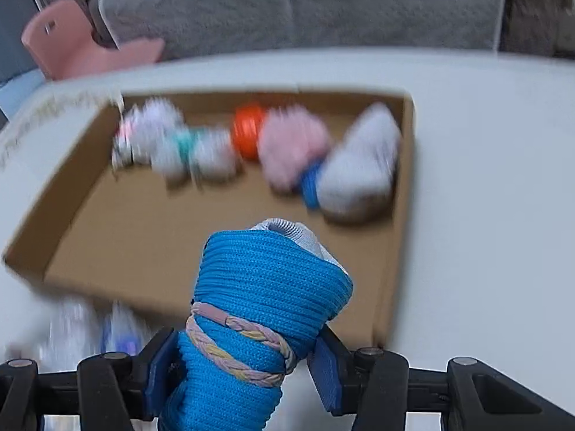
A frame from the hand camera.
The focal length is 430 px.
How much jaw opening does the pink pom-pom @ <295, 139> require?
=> My estimate is 2 inches.
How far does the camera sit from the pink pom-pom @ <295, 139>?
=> Roughly 12 inches.
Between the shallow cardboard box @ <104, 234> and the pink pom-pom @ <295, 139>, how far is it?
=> ~7 inches
